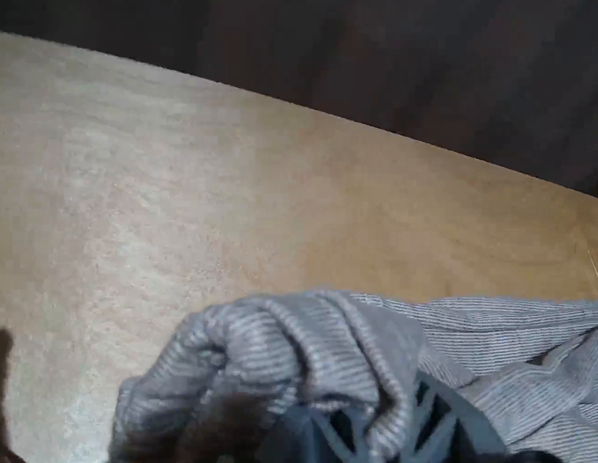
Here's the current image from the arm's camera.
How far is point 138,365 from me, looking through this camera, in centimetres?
16.1

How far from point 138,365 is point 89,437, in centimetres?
2.8

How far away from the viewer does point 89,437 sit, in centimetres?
14.4

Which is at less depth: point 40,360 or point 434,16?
point 40,360

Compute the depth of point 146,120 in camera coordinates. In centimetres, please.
22.3

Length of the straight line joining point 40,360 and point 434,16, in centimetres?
74.4

